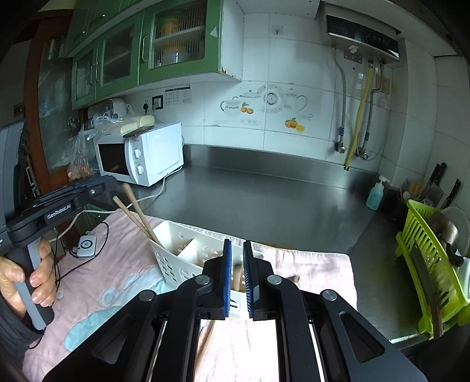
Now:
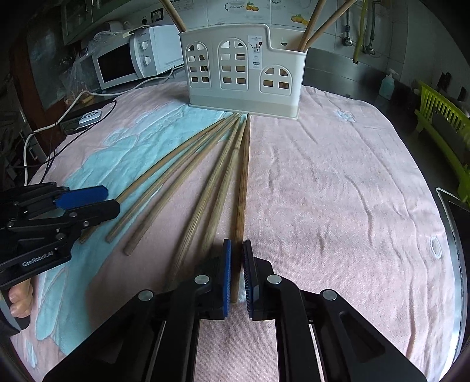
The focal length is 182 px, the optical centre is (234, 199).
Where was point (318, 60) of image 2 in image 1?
[309, 171]
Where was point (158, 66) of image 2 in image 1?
[150, 177]
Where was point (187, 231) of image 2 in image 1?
out of view
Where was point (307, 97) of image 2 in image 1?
hidden
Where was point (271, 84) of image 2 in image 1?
hidden
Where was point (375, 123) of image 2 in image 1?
hidden
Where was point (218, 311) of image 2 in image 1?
on the gripper
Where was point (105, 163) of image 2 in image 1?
hidden
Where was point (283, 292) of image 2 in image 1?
on the gripper
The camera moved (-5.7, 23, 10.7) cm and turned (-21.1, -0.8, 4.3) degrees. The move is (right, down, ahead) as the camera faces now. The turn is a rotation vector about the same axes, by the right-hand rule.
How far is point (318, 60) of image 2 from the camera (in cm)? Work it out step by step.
Match in image 1: (309, 171)
Lens distortion: too large to triangulate
Estimated depth ≈ 63.5 cm
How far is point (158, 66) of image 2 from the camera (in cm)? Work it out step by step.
Match in image 1: (150, 177)
Lens distortion: too large to triangulate
Estimated depth ≈ 56.1 cm
